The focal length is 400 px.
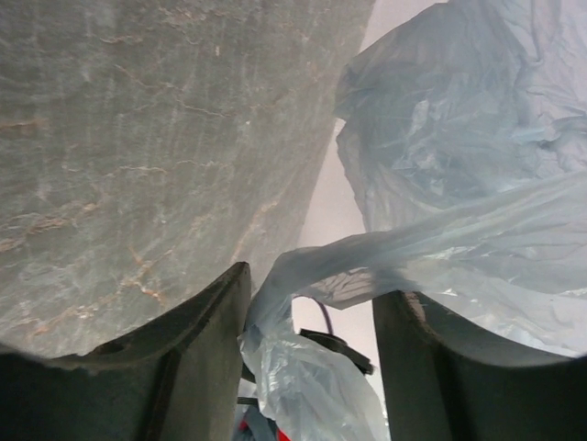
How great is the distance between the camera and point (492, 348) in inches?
2.74

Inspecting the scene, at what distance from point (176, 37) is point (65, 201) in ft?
0.281

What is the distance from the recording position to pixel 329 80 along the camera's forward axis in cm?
50.0

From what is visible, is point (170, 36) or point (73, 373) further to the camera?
point (170, 36)

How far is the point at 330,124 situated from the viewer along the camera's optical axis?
61.6 cm

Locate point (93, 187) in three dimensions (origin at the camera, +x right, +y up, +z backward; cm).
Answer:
(-7.9, 1.3, -16.1)

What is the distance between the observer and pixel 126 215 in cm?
18.8

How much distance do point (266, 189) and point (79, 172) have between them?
0.254 m

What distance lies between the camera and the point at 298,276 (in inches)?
4.94

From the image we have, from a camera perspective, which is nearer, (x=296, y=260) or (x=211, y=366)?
(x=211, y=366)

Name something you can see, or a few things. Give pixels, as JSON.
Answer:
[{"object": "bag", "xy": [506, 156]}]

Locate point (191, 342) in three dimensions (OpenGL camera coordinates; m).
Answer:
(-0.020, -0.024, -0.079)

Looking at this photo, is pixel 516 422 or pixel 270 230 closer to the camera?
pixel 516 422

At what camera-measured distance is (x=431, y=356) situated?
69 millimetres

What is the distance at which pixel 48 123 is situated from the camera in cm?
13.1

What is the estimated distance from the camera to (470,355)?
0.064m

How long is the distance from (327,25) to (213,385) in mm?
398

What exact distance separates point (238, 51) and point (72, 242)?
145mm
